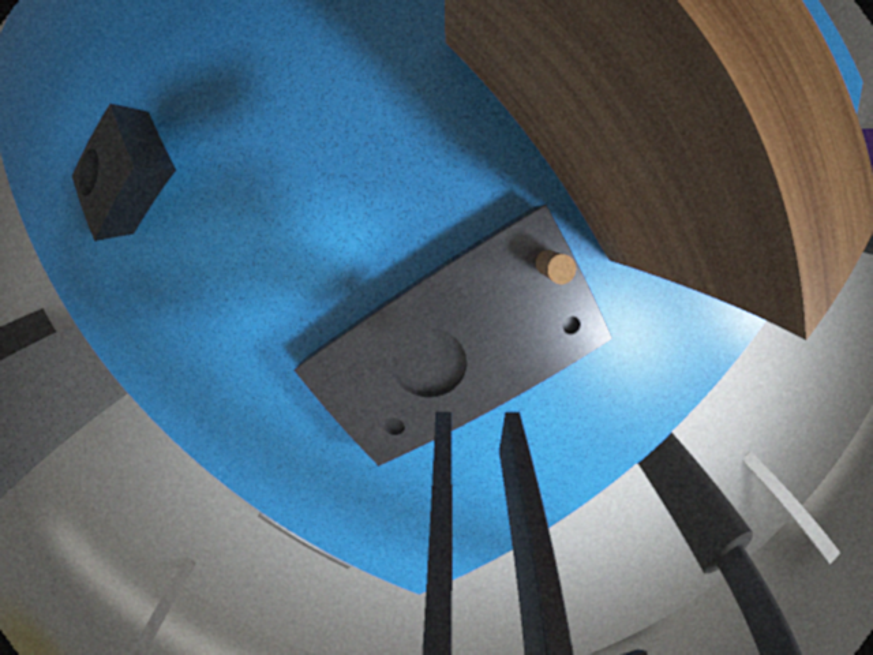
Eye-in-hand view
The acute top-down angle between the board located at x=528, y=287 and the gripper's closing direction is 34°.
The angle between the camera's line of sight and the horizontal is 71°.
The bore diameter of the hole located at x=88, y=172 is 3 centimeters.
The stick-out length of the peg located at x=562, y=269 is 2 centimeters.
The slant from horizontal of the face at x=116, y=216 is 90°.
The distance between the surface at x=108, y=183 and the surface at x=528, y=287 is 25 centimeters.
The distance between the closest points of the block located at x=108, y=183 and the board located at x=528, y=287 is 15 centimeters.
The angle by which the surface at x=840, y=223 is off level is 0°.
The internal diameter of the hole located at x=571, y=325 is 1 centimeter.
